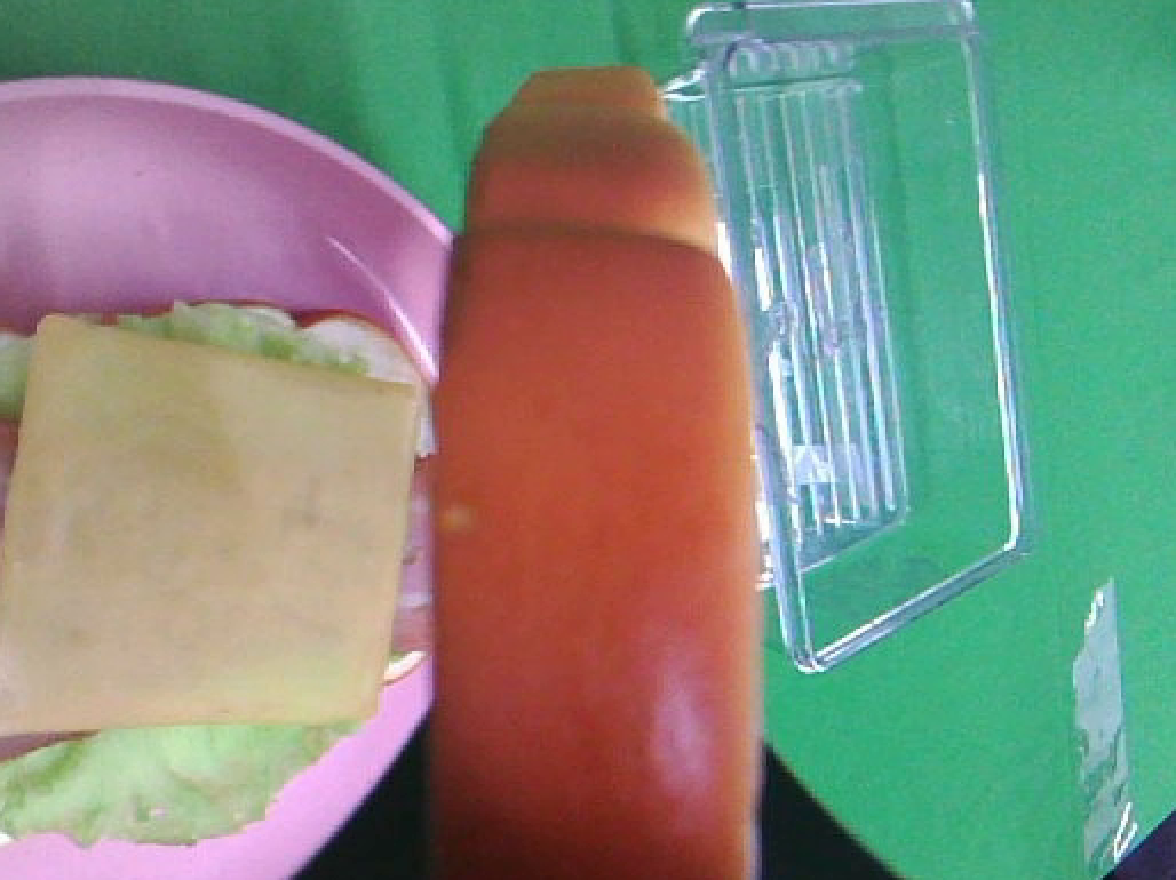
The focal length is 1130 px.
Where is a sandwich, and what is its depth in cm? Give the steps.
Pixel: (136, 554)
Edge pixels: (138, 314), (138, 840)
Apparent size = 840 - 314 = 526 px
Actual size ~ 11.1 cm
Distance from the camera = focal length * actual size / apparent size = 1130 * 11.1 / 526 = 23.8 cm
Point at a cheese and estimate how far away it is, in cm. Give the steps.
Pixel: (202, 554)
Edge pixels: (6, 522), (397, 582)
Apparent size = sqrt((397 - 6)**2 + (582 - 522)**2) = 396 px
Actual size ~ 8.9 cm
Distance from the camera = focal length * actual size / apparent size = 1130 * 8.9 / 396 = 25.4 cm
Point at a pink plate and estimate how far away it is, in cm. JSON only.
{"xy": [14, 202], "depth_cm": 23.3}
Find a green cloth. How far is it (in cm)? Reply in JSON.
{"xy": [966, 748], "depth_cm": 49.7}
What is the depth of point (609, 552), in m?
0.063
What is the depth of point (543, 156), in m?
0.077
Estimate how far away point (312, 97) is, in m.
0.286
